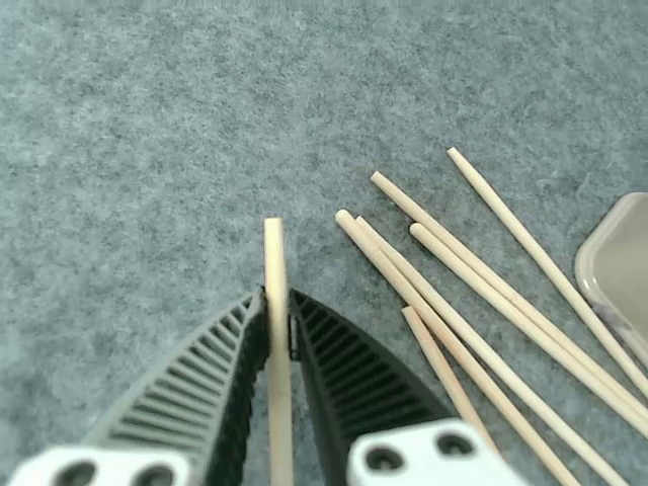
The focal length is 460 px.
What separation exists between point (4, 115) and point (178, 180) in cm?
6.3

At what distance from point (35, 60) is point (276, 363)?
0.143m

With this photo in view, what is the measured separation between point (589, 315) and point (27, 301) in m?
0.209

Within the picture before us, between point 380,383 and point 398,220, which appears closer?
point 380,383

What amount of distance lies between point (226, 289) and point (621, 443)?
16.7 centimetres

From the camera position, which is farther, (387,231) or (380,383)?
(387,231)

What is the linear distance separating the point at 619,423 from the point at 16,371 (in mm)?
220

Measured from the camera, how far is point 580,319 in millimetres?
193

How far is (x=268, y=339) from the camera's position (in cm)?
12.7

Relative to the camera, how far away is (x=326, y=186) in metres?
0.182

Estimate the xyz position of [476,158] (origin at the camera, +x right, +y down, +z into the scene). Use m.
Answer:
(0.068, -0.039, 0.203)

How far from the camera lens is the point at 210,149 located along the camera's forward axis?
174 millimetres

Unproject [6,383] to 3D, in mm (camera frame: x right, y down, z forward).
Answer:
(-96, 42, 138)

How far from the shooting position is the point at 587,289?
198 mm

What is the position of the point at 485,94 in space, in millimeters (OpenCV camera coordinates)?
(75, -70, 212)

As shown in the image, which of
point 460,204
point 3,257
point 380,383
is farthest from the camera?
point 460,204

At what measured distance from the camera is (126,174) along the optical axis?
0.164m

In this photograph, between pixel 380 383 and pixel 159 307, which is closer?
pixel 380 383

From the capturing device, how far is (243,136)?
17.9 centimetres

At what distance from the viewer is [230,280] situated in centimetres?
16.2

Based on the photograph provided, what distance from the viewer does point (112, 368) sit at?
146mm

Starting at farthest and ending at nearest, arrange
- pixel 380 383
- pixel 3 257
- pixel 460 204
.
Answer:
pixel 460 204 > pixel 3 257 > pixel 380 383

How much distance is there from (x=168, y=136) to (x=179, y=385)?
11.0 centimetres
